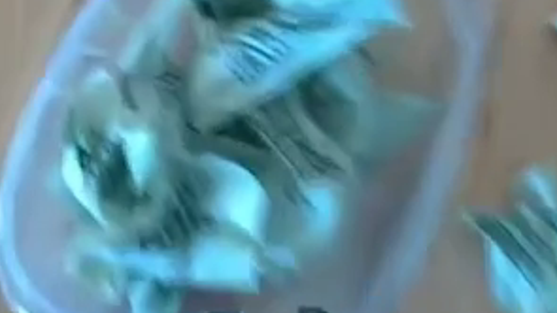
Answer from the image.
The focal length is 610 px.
How far is point (46, 66) from where the picture was taken? Answer in a sentence.

As far as I can tell, point (46, 66) is 17.8 cm from the camera.

Need the farther of point (414, 312) and point (531, 57) from the camera. Answer in a sentence.

Between point (414, 312) and point (531, 57), the more distant from the lens is point (531, 57).

Estimate how far point (414, 312) lies from point (84, 264) in the physical scene. Answer in a sentence.

In the real scene, point (84, 264) and point (414, 312) are separated by 10.9 cm, point to point.

